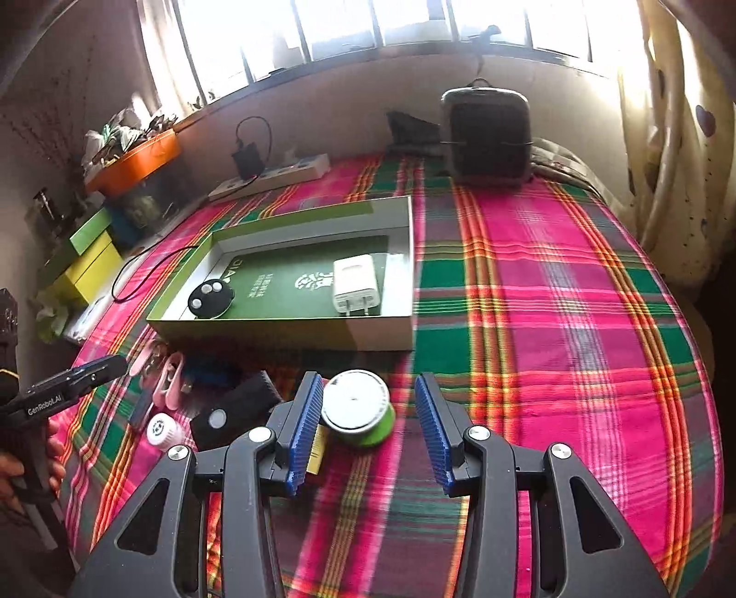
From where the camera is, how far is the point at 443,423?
0.270 ft

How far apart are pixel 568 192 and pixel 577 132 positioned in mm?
219

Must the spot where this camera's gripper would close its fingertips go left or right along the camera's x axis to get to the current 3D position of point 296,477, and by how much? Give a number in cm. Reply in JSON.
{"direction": "left", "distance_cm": 2.2}

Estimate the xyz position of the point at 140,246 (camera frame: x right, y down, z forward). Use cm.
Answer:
(-52.1, -14.4, 48.6)

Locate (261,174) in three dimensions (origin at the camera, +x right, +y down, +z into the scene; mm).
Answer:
(-202, -259, 474)

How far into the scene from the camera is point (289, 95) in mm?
425

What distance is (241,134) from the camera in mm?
492

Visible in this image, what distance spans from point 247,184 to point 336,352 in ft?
1.42

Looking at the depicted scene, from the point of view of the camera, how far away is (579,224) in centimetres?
24.0

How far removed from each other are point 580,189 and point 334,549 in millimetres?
480

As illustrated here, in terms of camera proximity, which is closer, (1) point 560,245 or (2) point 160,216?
(1) point 560,245

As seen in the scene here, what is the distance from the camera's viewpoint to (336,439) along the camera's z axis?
14.8cm

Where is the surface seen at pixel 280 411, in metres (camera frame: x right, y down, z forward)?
(-0.030, 0.036, 0.091)

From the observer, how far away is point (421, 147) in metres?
0.43

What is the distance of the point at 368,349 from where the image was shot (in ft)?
0.60

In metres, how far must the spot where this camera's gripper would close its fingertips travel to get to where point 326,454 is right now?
0.05

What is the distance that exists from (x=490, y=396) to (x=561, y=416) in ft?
0.15

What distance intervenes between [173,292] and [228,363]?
13.0 cm

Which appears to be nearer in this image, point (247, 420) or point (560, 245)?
point (247, 420)

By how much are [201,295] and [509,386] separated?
0.852 ft

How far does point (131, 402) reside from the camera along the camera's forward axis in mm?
189

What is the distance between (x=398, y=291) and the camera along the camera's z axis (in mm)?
216

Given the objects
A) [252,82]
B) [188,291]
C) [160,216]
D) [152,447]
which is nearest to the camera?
[152,447]

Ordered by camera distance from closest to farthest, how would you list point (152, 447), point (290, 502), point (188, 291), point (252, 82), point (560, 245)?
point (290, 502)
point (152, 447)
point (560, 245)
point (188, 291)
point (252, 82)

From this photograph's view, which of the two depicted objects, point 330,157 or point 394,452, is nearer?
point 394,452

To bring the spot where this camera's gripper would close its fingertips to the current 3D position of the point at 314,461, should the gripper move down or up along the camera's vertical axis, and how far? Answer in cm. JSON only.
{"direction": "down", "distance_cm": 3.4}

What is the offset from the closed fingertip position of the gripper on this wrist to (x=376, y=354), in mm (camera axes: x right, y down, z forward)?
(6, -7, 53)
